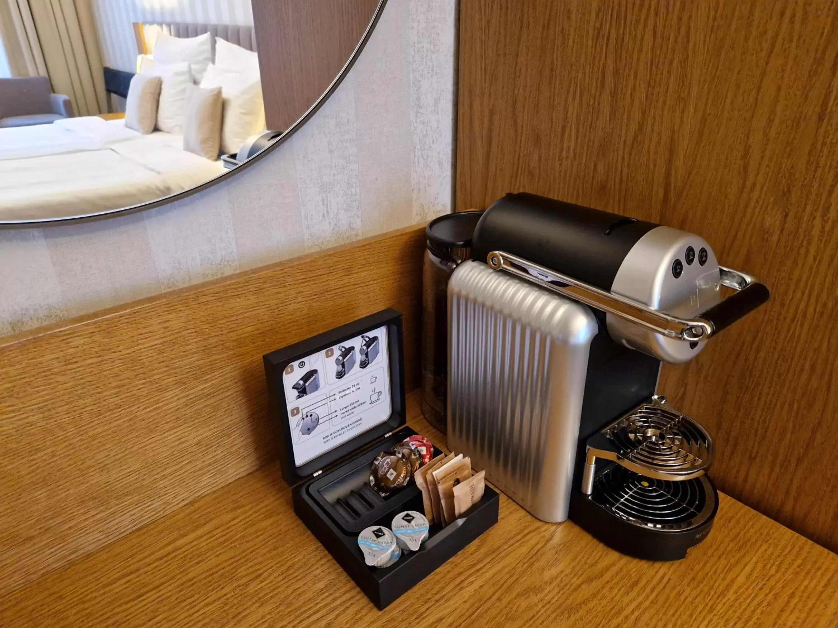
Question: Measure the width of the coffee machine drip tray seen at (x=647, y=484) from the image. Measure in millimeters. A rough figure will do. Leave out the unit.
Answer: 121

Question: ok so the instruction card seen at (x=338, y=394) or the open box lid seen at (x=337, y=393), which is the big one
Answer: open box lid

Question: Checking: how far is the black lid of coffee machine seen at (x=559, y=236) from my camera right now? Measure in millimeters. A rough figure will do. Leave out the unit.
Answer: 639

